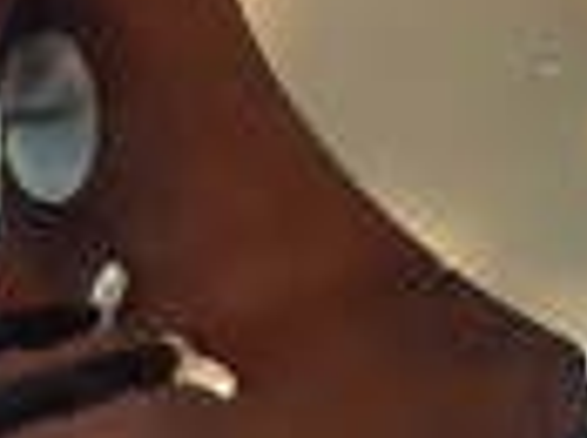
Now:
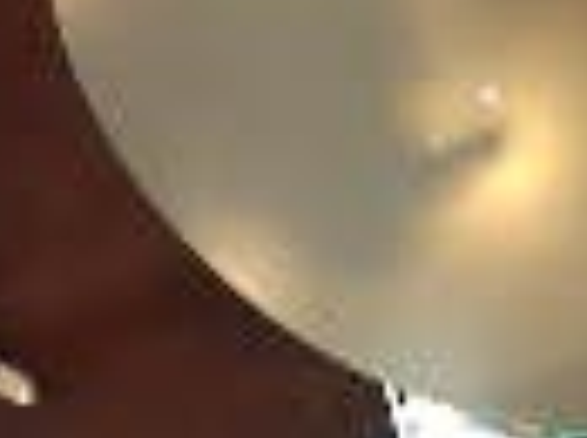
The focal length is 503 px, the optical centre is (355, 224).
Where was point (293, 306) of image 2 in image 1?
[491, 272]
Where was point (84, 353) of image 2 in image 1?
[283, 348]
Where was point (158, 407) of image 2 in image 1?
[352, 397]
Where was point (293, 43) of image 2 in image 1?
[470, 14]
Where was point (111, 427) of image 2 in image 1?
[307, 417]
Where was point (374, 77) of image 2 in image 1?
[553, 37]
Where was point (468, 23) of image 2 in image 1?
out of view
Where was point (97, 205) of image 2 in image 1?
[289, 207]
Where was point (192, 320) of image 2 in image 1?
[384, 311]
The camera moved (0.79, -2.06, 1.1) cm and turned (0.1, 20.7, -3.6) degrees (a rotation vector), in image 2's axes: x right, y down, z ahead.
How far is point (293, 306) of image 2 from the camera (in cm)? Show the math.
In image 1: (491, 272)
Lens distortion: small
With the camera's turn undone = (491, 272) rotated by (-0.1, -20.7, 3.6) degrees = (303, 274)
Disparity in y = 274 − 306 = -32 px
Pixels from centre = 274 − 224 = 50 px
Depth = (focal length × move down − pixels from centre × move ahead) ÷ disparity = (503 × (-2.06) − 50 × 1.1) ÷ (-32) = (-1036.18 − 55) ÷ (-32) = -1091.18 ÷ (-32) = 34.1 cm
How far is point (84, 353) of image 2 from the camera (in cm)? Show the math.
In image 1: (283, 348)
Lens distortion: too large to triangulate
Depth ≈ 114.9 cm
